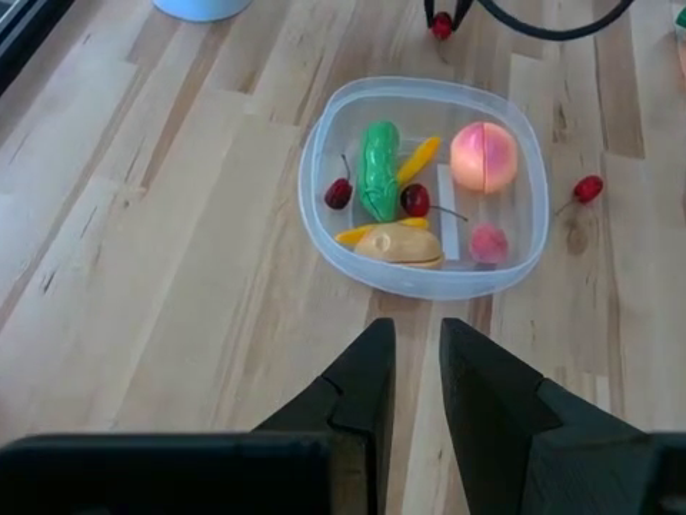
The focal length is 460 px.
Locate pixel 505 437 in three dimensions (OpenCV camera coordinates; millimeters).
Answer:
(24, 26, 65)

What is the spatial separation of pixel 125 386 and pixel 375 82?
0.270 m

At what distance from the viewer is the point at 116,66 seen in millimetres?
406

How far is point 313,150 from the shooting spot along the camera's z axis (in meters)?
0.326

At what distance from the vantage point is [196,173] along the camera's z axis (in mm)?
361

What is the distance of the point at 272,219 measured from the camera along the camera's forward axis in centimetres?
34.7

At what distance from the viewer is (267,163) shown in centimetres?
36.9

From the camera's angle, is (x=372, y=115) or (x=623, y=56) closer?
(x=372, y=115)

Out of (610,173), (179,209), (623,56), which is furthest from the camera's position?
(623,56)

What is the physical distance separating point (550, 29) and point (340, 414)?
530 mm

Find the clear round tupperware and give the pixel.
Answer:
(422, 186)

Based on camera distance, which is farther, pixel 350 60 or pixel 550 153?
pixel 350 60

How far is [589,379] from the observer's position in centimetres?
30.3

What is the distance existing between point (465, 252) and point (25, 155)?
333mm

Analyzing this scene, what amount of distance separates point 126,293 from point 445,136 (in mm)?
263

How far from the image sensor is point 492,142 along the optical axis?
33.1 centimetres

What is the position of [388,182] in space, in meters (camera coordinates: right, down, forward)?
(0.033, -0.053, 0.329)

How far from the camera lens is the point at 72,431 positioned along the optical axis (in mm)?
278
